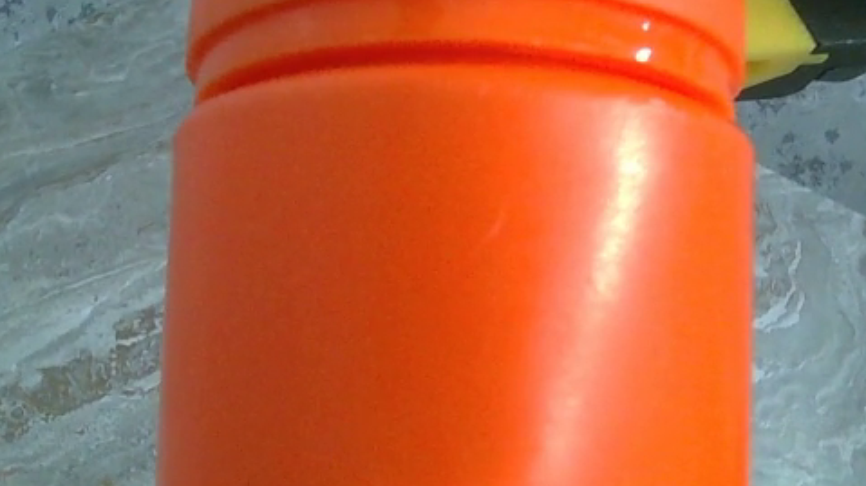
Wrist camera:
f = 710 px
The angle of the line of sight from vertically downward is 45 deg.
